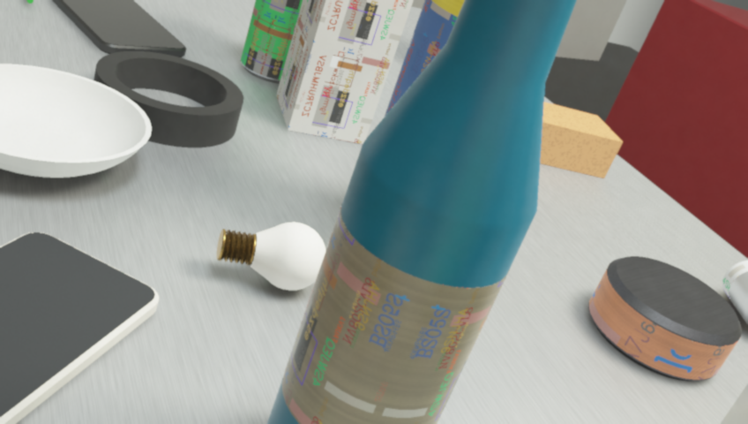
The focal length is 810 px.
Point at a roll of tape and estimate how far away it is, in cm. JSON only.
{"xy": [181, 83], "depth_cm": 59.0}
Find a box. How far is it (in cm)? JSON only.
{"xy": [577, 141], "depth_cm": 70.6}
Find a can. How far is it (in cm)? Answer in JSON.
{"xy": [664, 319], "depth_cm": 45.3}
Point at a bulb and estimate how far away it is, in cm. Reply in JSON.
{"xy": [276, 253], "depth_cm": 40.2}
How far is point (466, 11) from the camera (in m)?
0.231
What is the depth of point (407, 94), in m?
0.247
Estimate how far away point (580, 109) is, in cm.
430.0
